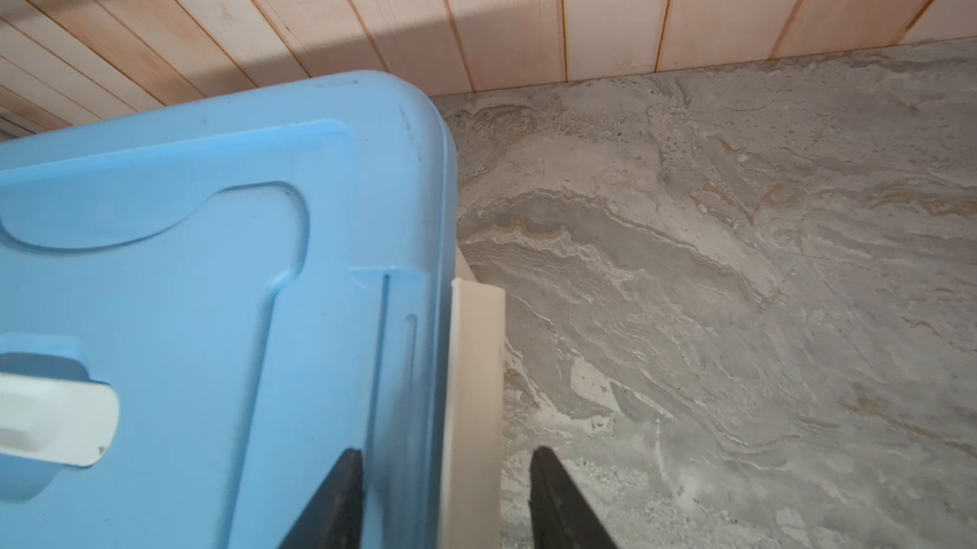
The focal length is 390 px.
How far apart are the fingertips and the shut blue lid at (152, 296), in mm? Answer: 116
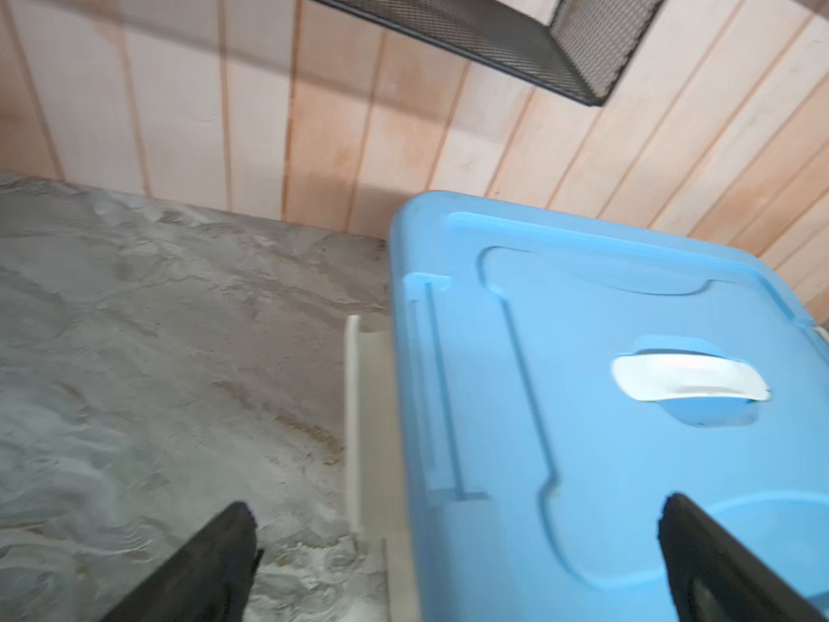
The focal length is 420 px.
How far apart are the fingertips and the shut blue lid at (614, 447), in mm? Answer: 115
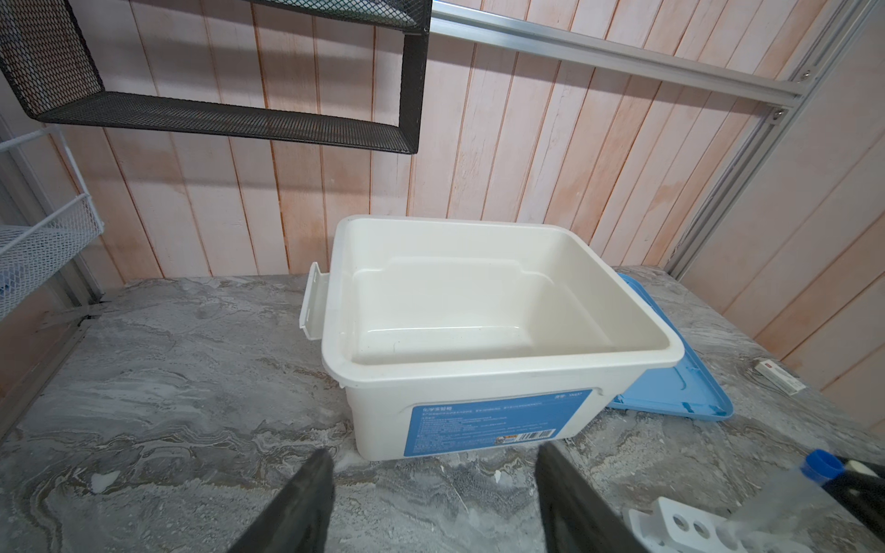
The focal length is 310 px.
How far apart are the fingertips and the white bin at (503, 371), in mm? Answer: 151
